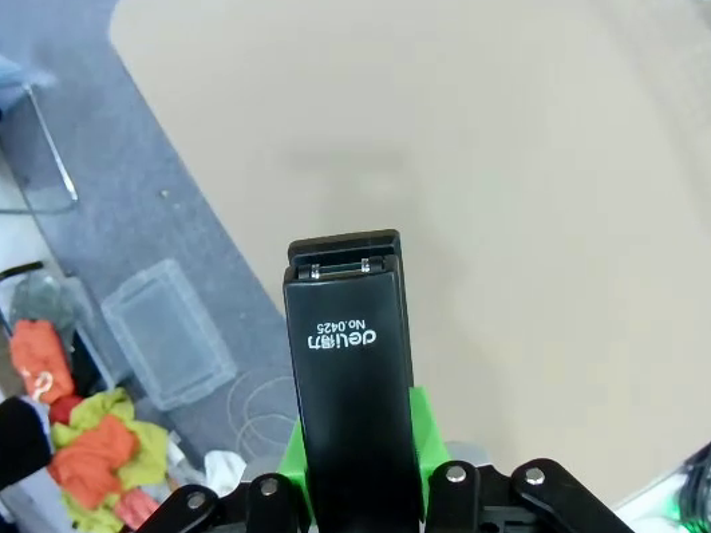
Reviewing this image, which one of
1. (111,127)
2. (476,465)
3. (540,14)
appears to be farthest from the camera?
(111,127)

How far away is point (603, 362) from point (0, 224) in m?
1.756

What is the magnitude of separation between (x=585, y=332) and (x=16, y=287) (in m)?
1.524

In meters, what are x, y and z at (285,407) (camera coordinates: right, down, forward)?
(-0.198, 0.404, 1.341)

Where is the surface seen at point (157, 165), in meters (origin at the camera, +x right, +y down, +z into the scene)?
(-0.553, -0.288, 1.268)

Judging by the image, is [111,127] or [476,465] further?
[111,127]

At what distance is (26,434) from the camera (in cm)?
105.1

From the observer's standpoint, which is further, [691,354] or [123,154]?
[123,154]

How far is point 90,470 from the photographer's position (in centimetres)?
116.1

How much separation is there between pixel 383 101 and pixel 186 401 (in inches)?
49.97

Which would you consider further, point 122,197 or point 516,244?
point 122,197

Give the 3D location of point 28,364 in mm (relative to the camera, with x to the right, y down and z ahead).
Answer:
(-971, 287, 1196)

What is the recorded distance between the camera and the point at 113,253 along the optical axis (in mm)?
1321

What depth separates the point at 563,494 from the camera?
0.307ft

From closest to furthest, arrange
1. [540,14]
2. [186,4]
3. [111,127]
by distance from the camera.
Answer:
[540,14] → [186,4] → [111,127]

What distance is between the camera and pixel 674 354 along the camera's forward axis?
0.329 m

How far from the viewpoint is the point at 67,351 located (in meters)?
1.188

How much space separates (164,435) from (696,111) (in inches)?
55.73

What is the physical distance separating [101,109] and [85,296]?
0.565 m

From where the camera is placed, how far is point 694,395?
0.332m

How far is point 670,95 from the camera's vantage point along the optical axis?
0.298 m

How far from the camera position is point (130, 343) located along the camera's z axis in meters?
1.344

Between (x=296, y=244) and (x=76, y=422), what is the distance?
1.423 meters
